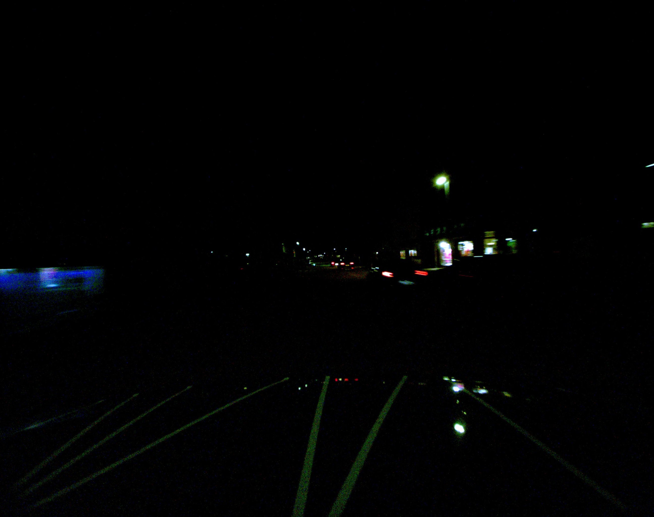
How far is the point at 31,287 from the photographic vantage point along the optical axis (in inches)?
198

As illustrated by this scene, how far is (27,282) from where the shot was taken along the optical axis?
198 inches

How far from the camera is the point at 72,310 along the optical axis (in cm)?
561

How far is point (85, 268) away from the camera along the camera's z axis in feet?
18.7

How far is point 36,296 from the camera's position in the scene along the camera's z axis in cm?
512

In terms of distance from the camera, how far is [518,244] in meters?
15.9

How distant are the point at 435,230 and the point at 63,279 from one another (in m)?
25.9

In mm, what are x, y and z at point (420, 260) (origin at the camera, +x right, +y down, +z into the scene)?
(12837, -91, 31886)

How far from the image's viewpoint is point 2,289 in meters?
4.62

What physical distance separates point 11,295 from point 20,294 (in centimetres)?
15

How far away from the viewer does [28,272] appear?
4.57m

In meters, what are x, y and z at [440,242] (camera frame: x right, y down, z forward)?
(11.41, -1.90, 23.26)

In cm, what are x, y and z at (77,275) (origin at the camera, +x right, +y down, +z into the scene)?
(-619, 35, 566)

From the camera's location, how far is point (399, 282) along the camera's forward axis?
311 inches
